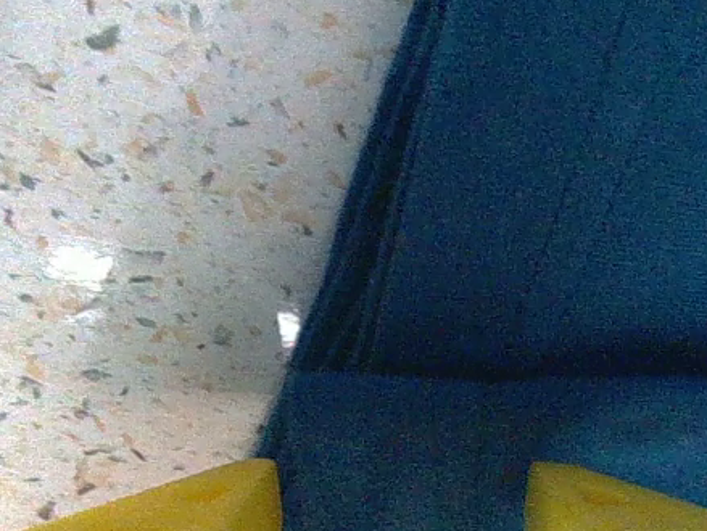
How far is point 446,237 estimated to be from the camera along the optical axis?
92mm

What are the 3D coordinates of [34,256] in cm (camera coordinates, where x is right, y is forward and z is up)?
(-4.6, 9.3, 0.1)

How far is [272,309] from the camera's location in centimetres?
10.0

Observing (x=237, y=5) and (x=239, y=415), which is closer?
(x=237, y=5)

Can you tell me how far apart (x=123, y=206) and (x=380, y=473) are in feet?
0.181

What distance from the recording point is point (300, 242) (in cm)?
9.5

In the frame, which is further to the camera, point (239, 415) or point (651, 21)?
point (239, 415)

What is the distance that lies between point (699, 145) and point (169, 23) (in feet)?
0.252

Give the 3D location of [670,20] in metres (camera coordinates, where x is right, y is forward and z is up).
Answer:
(0.044, 0.083, 0.034)

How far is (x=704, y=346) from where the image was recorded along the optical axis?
0.345 ft

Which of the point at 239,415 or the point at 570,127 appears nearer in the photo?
the point at 570,127

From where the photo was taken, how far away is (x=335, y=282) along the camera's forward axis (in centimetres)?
9.5

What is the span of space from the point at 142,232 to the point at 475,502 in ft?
0.216

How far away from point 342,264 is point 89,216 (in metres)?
0.037

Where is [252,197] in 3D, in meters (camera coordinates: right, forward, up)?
(-0.014, 0.091, 0.010)

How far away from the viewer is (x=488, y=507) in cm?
9.9

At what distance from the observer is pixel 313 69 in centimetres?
8.4

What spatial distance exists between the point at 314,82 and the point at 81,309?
0.049 m

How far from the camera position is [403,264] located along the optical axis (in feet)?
0.306

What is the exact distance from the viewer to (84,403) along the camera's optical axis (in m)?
0.105

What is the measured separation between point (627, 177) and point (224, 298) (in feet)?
0.210
